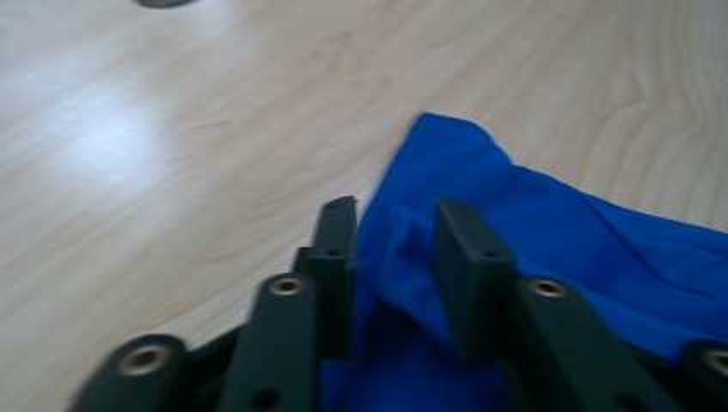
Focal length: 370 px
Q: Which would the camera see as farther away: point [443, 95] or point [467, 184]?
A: point [443, 95]
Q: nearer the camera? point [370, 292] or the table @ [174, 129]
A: point [370, 292]
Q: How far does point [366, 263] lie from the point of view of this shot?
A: roughly 11.5 cm
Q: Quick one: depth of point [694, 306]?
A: roughly 10.1 cm
